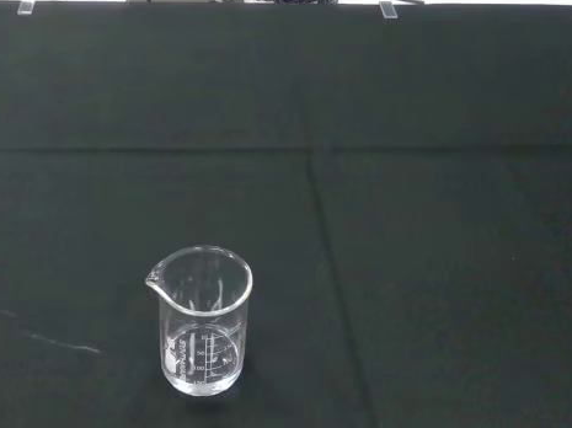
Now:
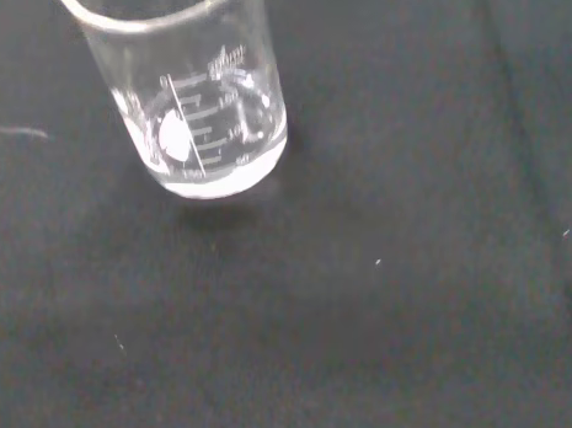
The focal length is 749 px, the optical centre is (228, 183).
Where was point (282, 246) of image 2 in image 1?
[242, 425]
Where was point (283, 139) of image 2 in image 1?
[241, 366]
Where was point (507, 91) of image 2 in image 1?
[352, 347]
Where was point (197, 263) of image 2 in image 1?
out of view
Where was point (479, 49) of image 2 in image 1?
[338, 322]
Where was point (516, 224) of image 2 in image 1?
[357, 419]
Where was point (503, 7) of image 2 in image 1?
[350, 299]
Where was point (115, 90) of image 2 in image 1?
[167, 336]
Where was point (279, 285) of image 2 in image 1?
out of view
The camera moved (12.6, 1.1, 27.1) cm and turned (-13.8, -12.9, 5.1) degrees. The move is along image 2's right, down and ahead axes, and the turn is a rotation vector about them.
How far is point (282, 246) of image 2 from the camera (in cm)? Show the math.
In image 1: (242, 425)
Lens distortion: small
Without the rotation = (242, 425) rotated by (13.8, 12.9, -5.1) degrees = (424, 231)
Disparity in x = 424 - 282 = 142 px
Pixels from centre = 424 - 228 = 196 px
Depth = (focal length · move right - pixels from centre · move ahead) / disparity = (749 · 12.6 - 196 · 27.1) / 142 = (9437.4 - 5311.6) / 142 = 4125.8 / 142 = 29.1 cm
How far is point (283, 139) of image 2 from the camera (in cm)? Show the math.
In image 1: (241, 366)
Lens distortion: small
Without the rotation = (241, 366) rotated by (13.8, 12.9, -5.1) degrees = (419, 175)
Disparity in x = 419 - 283 = 136 px
Pixels from centre = 419 - 228 = 191 px
Depth = (focal length · move right - pixels from centre · move ahead) / disparity = (749 · 12.6 - 191 · 27.1) / 136 = (9437.4 - 5176.1) / 136 = 4261.3 / 136 = 31.3 cm
